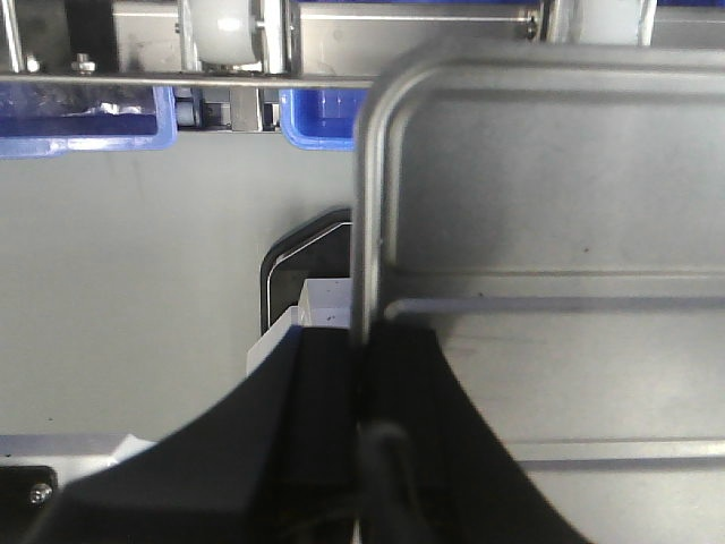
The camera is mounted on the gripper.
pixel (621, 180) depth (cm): 12.0
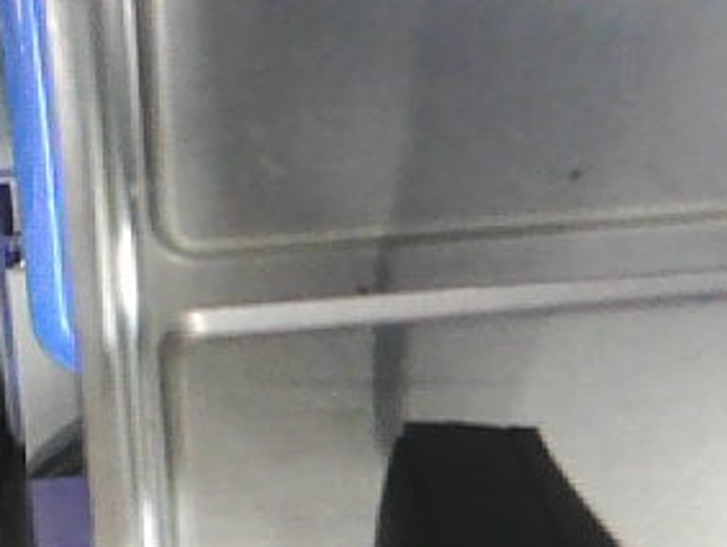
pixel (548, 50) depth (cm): 12.6
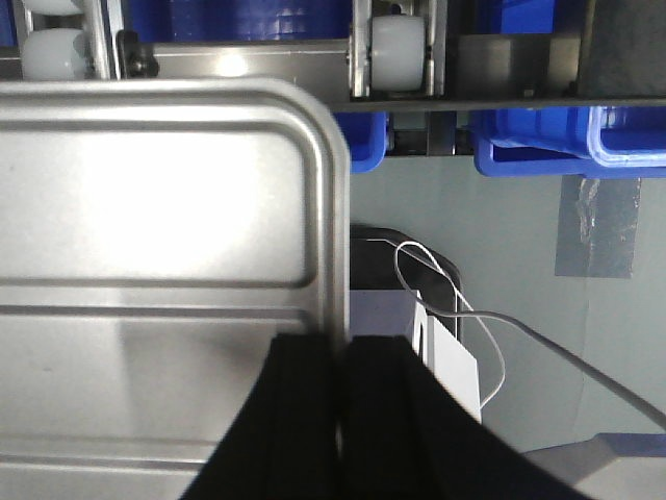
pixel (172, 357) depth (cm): 12.6
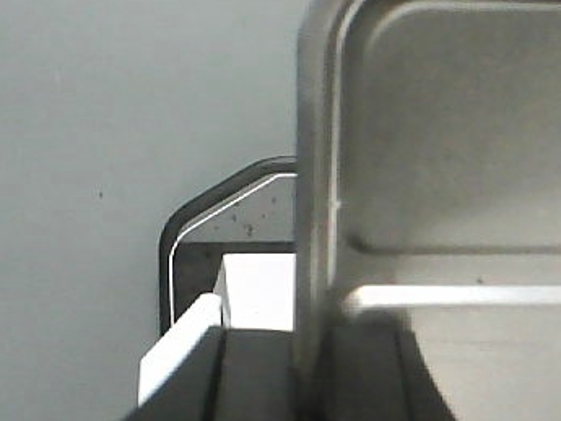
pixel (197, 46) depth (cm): 92.5
